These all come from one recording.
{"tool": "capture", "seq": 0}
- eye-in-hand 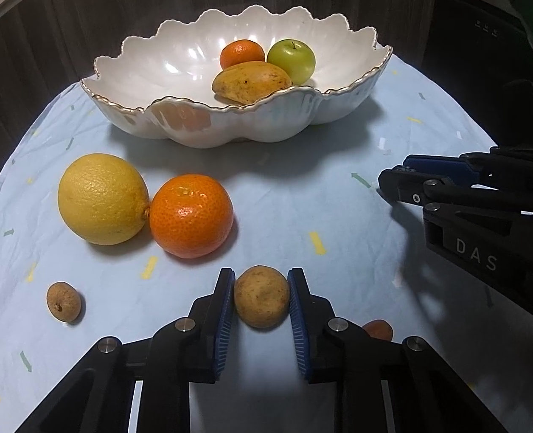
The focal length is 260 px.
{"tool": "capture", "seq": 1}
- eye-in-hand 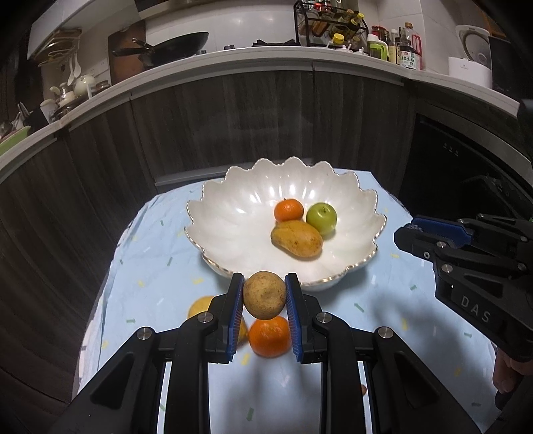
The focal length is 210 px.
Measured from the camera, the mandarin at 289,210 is 303 mm away.
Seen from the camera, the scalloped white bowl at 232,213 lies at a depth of 353 mm.
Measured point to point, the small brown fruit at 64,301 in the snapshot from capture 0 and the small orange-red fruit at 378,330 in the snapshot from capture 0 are 157 mm apart.
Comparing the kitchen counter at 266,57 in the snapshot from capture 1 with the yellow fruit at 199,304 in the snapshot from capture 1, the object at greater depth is the kitchen counter.
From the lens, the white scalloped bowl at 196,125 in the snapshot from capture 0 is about 134 mm away.
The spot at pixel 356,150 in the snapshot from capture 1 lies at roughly 656 mm from the camera.
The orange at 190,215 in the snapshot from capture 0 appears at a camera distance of 120 mm.
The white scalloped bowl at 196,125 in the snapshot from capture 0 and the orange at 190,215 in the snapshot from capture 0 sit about 52 mm from each other.
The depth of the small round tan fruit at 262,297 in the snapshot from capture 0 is 102 mm.
